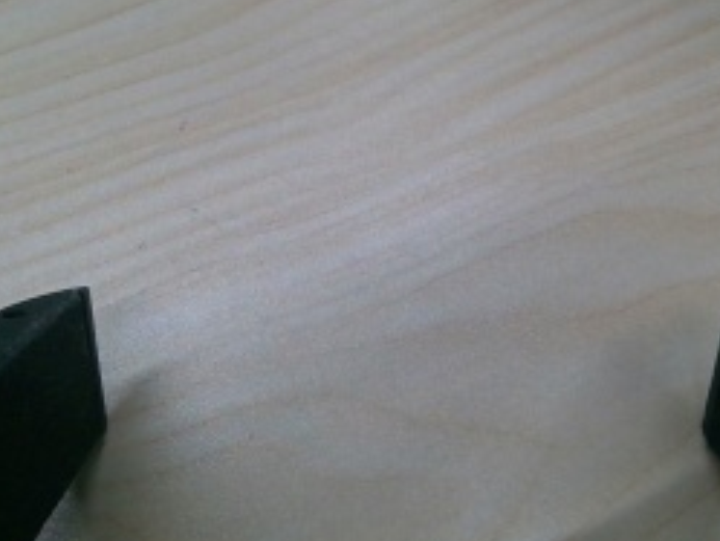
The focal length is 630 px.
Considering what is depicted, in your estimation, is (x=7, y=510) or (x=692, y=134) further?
(x=692, y=134)

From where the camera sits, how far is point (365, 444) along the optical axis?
0.316ft

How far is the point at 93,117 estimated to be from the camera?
125 millimetres

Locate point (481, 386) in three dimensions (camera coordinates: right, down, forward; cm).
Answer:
(1.9, 1.9, 10.0)

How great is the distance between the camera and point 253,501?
3.63 inches

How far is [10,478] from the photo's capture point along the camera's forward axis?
0.064 meters

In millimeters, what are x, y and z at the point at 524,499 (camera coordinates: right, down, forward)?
(24, 34, 93)

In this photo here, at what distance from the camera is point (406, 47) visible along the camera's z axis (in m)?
0.134

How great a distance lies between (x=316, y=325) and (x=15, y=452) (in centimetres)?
5.1

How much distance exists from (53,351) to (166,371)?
0.030 metres

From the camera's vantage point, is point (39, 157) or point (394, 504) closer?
point (394, 504)

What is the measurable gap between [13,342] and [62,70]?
8.5 cm

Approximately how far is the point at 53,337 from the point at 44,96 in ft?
0.248

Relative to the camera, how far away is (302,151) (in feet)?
0.398

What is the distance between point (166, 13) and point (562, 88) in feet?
0.286

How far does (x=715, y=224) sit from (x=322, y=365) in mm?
76

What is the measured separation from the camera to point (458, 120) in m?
0.125

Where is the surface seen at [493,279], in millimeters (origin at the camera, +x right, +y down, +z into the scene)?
(23, 2, 109)

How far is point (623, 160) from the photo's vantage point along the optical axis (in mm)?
121

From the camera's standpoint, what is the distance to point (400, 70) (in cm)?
13.1

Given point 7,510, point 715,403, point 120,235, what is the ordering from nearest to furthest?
point 7,510 → point 715,403 → point 120,235

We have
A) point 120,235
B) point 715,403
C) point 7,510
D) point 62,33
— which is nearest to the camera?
point 7,510

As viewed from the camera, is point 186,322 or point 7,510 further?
point 186,322
